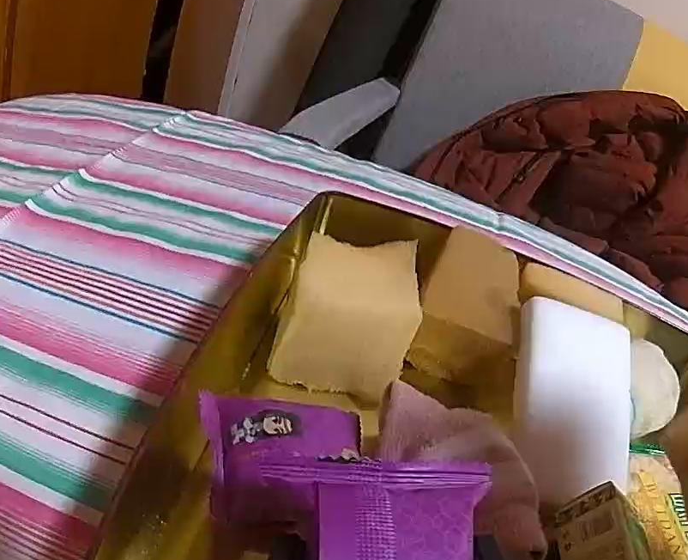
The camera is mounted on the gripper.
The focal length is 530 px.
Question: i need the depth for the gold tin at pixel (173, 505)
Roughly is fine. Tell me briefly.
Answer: That's 158 millimetres.

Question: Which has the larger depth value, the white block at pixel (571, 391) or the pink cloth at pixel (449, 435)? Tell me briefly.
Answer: the white block

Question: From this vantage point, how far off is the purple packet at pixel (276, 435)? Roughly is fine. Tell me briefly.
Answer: It's roughly 158 millimetres from the lens.

